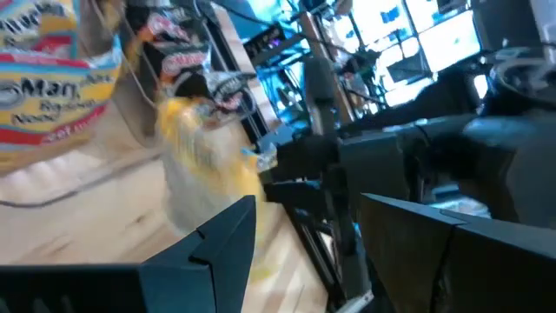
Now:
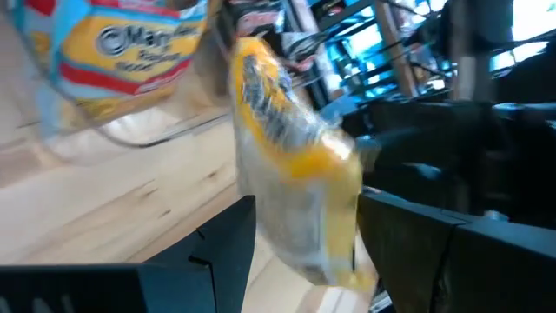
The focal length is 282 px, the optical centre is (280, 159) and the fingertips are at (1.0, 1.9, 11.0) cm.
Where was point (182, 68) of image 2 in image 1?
[98, 114]
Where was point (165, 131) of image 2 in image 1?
[83, 178]
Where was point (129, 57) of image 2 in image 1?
[29, 109]
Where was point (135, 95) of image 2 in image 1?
[41, 145]
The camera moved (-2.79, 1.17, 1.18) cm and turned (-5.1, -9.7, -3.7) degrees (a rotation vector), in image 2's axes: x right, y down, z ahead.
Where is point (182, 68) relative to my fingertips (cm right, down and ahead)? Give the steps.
Same point in image 1: (98, 114)
Lens distortion: small, but the parallax is too slight for a reliable depth
Estimated depth ≈ 27.4 cm
Right of the camera = (x − centre x) × depth / focal length = (182 − 280) × 27.4 / 282 = -9.5 cm
Down from the camera = (y − centre y) × depth / focal length = (68 − 159) × 27.4 / 282 = -8.8 cm
Offset = (right, down, depth) − fingertips = (-9.5, -8.8, 27.4) − (1.0, 1.9, 11.0) = (-10.5, -10.7, 16.4) cm
Would the fingertips close on that exact spot? no
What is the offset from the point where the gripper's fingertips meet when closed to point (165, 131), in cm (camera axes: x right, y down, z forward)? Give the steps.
Same point in image 1: (83, 178)
Lens distortion: small, but the parallax is too slight for a reliable depth
Estimated depth ≈ 31.7 cm
Right of the camera = (x − centre x) × depth / focal length = (165 − 280) × 31.7 / 282 = -12.9 cm
Down from the camera = (y − centre y) × depth / focal length = (131 − 159) × 31.7 / 282 = -3.1 cm
Offset = (right, down, depth) − fingertips = (-12.9, -3.1, 31.7) − (1.0, 1.9, 11.0) = (-13.9, -5.0, 20.7) cm
Would the fingertips close on that exact spot? no
